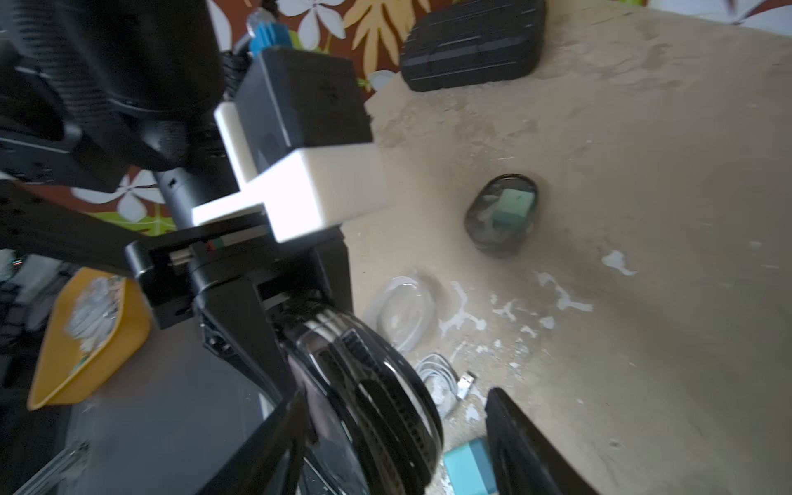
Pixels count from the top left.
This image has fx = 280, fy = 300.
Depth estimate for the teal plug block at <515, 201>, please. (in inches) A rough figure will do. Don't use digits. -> fourteen inches
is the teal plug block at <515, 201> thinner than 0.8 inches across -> no
